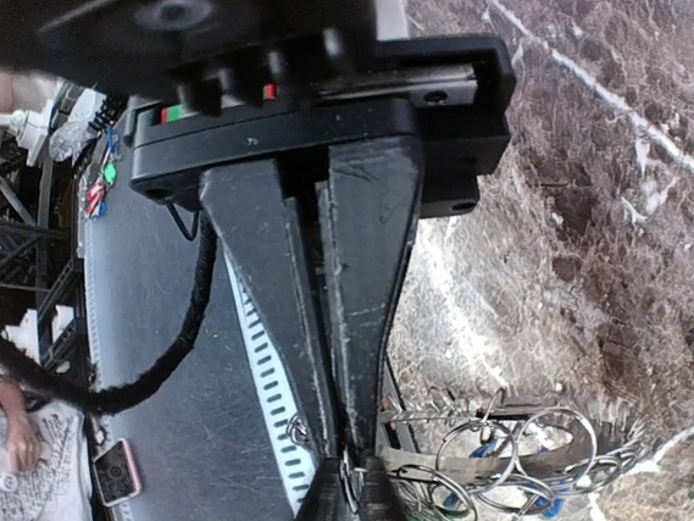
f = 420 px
**Question:** In this image, is the point at (28, 377) over 5.9 inches away from the camera? Return a boolean.
**Answer:** False

**Question:** Which one is less deep in the scene, the point at (553, 18) or the point at (100, 217)?
**Answer:** The point at (553, 18)

**Question:** What is the distance between the camera and the point at (134, 266)?
**Answer:** Approximately 19.6 inches

**Question:** What is the depth value of the point at (99, 444)?
**Answer:** Approximately 20.5 inches

